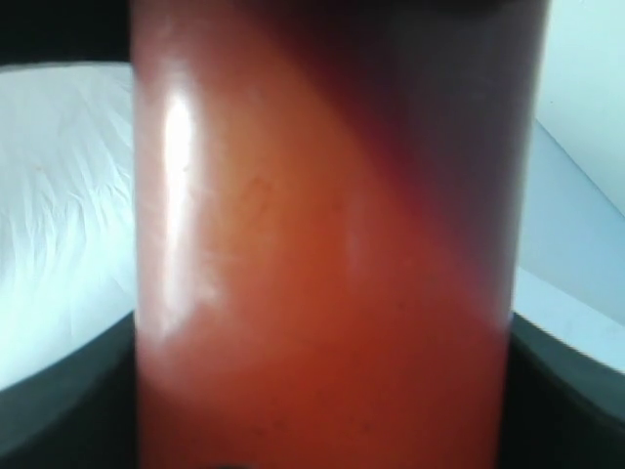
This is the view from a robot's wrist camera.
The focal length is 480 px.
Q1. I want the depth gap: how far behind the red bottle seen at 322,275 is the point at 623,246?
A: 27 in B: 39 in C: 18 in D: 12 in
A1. D

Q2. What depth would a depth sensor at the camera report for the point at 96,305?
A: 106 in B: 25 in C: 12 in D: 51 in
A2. C

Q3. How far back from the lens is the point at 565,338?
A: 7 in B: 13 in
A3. B

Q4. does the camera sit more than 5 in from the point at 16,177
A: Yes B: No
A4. A

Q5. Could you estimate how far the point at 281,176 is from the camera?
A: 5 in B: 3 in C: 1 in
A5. B

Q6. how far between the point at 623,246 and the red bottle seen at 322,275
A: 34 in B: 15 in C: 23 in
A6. B

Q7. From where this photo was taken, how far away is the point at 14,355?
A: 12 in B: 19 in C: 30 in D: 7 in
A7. A

